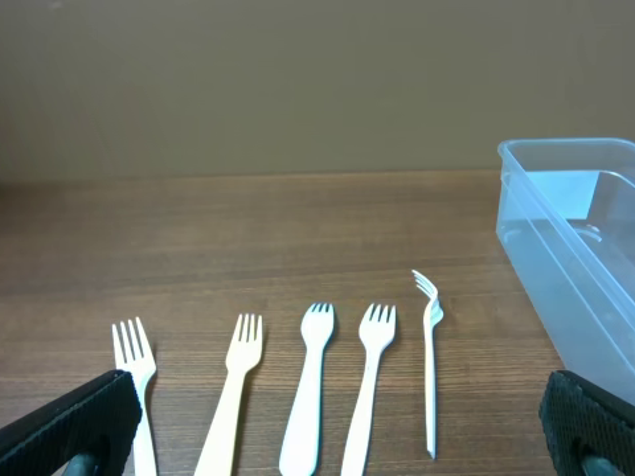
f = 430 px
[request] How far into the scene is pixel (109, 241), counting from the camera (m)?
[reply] Close to 0.501 metres.
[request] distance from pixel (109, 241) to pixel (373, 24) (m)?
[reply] Straight line: 0.404 metres.
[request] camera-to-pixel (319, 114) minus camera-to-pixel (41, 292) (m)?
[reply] My estimate is 0.159 metres.
